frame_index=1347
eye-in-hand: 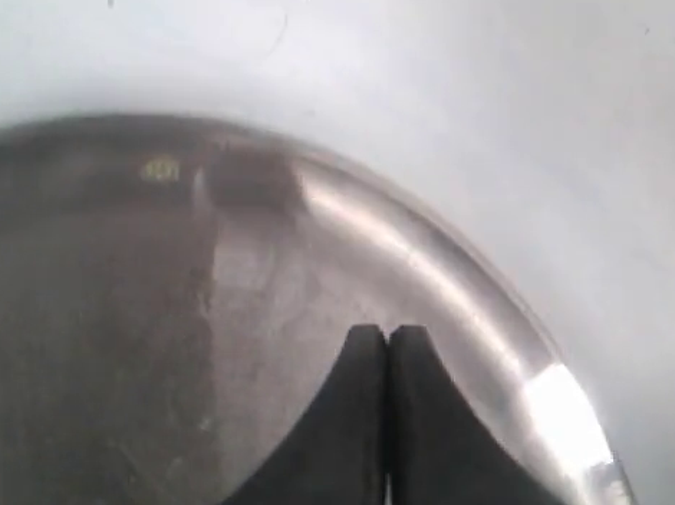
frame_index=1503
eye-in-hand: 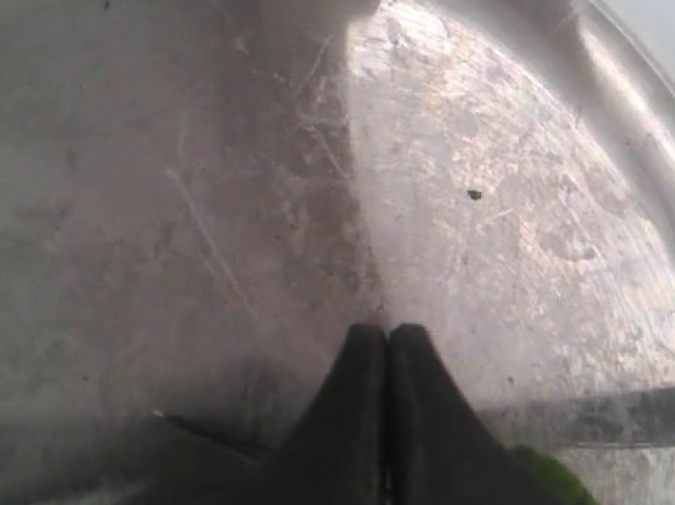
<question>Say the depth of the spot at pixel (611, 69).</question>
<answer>206 millimetres</answer>
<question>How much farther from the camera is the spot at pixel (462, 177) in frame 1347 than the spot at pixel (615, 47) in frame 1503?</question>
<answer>46 millimetres</answer>
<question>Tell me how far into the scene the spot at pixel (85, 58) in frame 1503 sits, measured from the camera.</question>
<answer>128 millimetres</answer>
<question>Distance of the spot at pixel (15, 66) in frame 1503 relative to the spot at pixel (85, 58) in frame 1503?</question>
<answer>12 millimetres</answer>
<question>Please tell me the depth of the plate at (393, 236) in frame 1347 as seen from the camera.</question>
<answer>224 millimetres</answer>
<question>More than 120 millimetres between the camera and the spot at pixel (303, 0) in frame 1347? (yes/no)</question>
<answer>yes</answer>
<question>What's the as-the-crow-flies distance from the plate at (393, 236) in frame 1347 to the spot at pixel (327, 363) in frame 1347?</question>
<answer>52 millimetres</answer>
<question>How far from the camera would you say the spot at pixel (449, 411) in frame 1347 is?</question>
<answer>89 millimetres</answer>
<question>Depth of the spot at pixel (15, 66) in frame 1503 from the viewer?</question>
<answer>122 millimetres</answer>
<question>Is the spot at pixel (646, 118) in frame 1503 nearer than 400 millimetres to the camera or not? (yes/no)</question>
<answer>yes</answer>
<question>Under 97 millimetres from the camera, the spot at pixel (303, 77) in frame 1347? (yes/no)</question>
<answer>no</answer>
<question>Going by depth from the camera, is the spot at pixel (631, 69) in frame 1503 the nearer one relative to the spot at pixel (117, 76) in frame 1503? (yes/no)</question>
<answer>no</answer>
